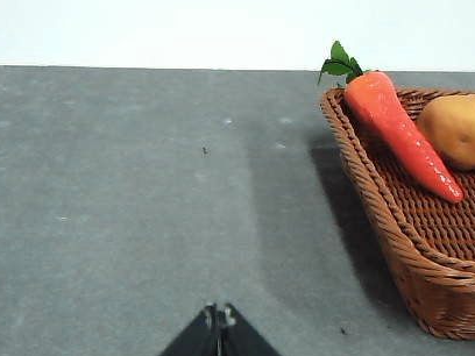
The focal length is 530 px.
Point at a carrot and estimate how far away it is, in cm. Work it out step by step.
Position in the image: (371, 98)
Opposite edges: (331, 51), (463, 198)
Span in the image = sqrt((463 - 331)^2 + (198 - 51)^2) = 198 px
Physical span: about 17.1 cm
Distance from the camera = focal length * physical span / span in the image = 530 * 17.1 / 198 = 45.8 cm
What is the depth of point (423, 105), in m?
0.478
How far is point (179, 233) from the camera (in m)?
0.383
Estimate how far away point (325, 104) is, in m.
0.452
